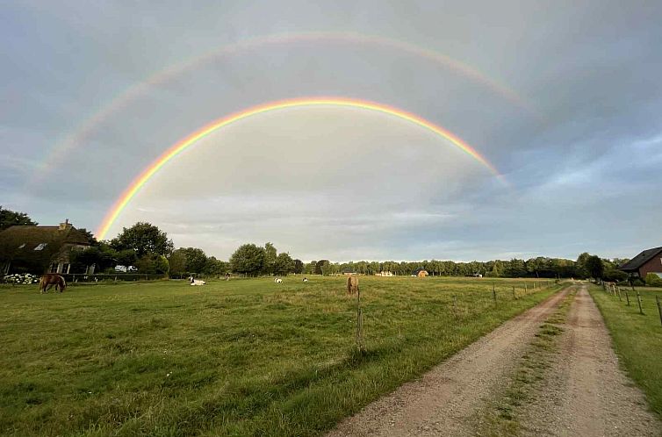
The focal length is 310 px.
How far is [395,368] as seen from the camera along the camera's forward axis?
29.7ft

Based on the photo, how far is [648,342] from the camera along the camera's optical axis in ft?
43.2

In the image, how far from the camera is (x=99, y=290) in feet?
121

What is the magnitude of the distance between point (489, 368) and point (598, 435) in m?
4.01

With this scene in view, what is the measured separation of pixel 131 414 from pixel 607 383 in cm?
1220

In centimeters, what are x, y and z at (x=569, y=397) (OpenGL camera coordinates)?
(569, -429, -735)

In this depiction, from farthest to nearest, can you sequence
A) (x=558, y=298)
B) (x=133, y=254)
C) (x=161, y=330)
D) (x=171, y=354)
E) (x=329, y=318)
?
(x=133, y=254), (x=558, y=298), (x=329, y=318), (x=161, y=330), (x=171, y=354)

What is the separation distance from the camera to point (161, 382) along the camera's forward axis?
9.26 meters

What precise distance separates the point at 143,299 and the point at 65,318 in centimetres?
949

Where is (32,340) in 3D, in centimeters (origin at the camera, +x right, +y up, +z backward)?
(-1275, -524, -1316)

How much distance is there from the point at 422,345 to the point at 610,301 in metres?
34.2

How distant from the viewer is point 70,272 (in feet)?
186

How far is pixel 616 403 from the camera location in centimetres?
707

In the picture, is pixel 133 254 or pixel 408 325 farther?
pixel 133 254

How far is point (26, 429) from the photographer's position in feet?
21.4

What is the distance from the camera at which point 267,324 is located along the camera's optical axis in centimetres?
1761

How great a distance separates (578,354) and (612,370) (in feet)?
6.81

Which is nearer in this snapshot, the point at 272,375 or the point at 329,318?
the point at 272,375

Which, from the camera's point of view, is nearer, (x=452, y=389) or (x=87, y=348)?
(x=452, y=389)

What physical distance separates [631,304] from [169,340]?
1592 inches

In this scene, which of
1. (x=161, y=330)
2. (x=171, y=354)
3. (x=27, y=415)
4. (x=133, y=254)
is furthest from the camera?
(x=133, y=254)

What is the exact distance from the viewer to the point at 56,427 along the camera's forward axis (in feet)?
21.6

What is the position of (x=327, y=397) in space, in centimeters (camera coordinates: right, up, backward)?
(-7, -399, -687)
